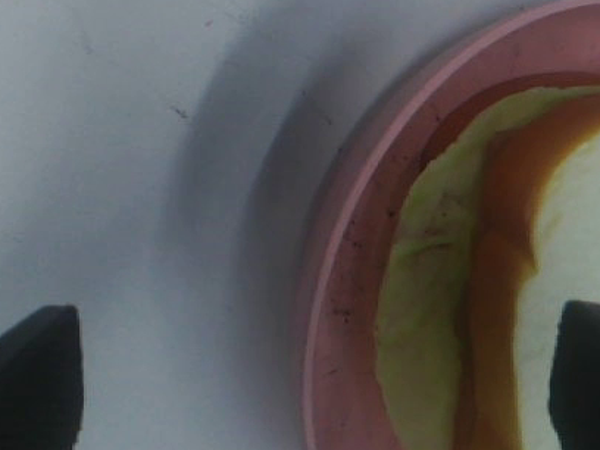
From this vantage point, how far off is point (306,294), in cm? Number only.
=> 21.3
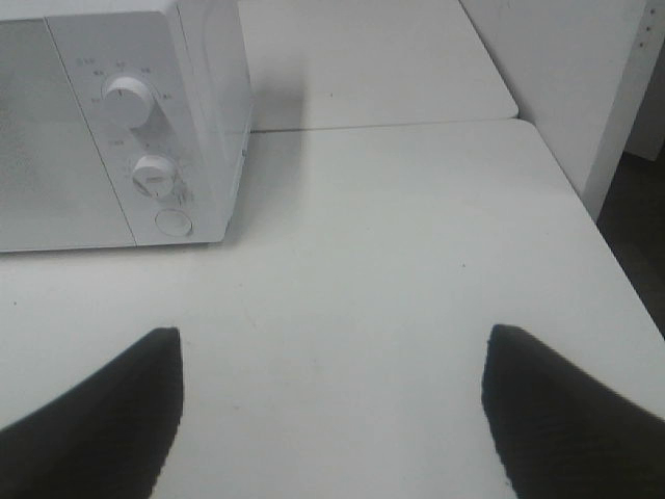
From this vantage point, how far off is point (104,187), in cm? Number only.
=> 49.8
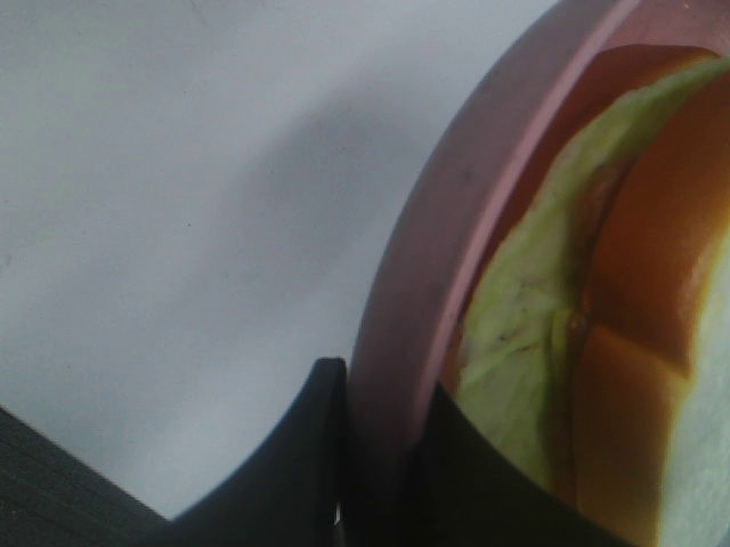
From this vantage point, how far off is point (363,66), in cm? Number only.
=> 31.3
